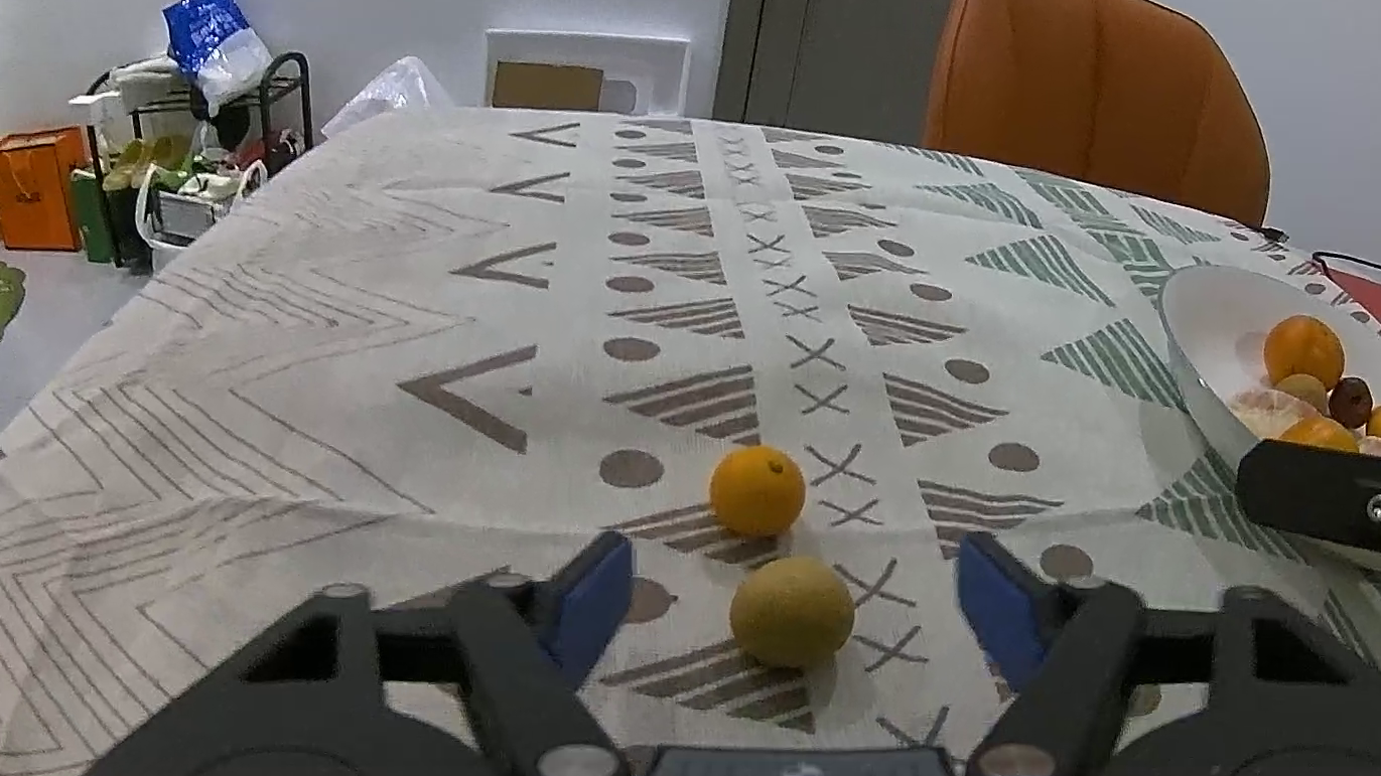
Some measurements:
> In the real world, how wide is the small orange at (758, 489)? No need to be exact.
1 inch.
> From the camera, how far is the small orange at (758, 489)? No need to be exact.
8 inches.
> At what distance from the camera does the orange chair at (1099, 90) appear? No need to be exact.
31 inches.
> Report the depth value at the yellow-green round fruit at (794, 610). No need to be exact.
6 inches.
